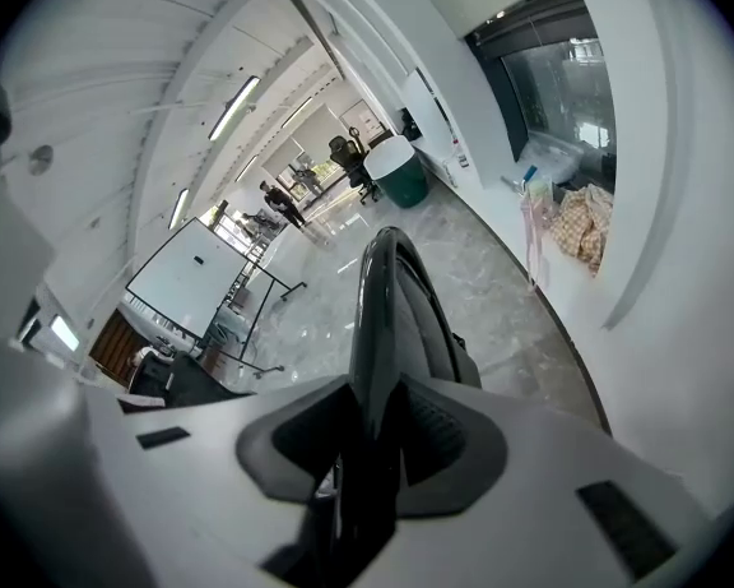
How far is point (x=334, y=105) to point (x=500, y=390) in meters? Roughly is fine. Answer: Roughly 5.4 metres
How far is point (x=309, y=273) to point (x=340, y=142) in meters? Roughly is fine. Answer: Roughly 2.4 metres
How far is point (x=205, y=332) to point (x=249, y=184) in meters? Roughly is fine. Answer: Roughly 4.2 metres
How far is point (x=309, y=273) from me, looking through this camera in meters? Roughly is fine. Answer: Roughly 3.0 metres
Give me the range from the camera to point (x=338, y=272). In meters, please. Roughly is fine. Answer: Roughly 2.4 metres
How far off is point (x=249, y=184) from whoever took this picture in meters? Roughly is fine. Answer: Roughly 4.0 metres
